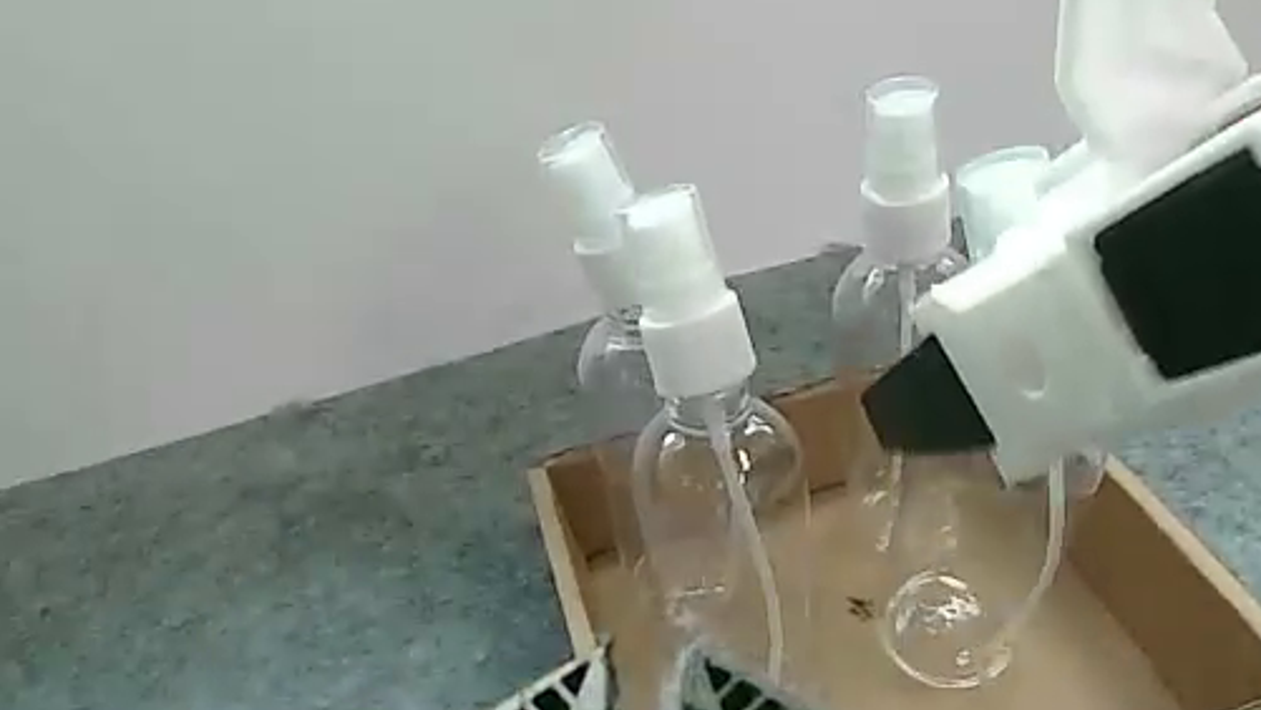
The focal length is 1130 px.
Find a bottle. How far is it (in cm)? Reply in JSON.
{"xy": [716, 479], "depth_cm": 25.6}
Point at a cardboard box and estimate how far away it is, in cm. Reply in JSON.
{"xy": [1146, 701], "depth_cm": 29.4}
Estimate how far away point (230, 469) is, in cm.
43.9
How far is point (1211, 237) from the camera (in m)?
0.160
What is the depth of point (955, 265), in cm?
29.2
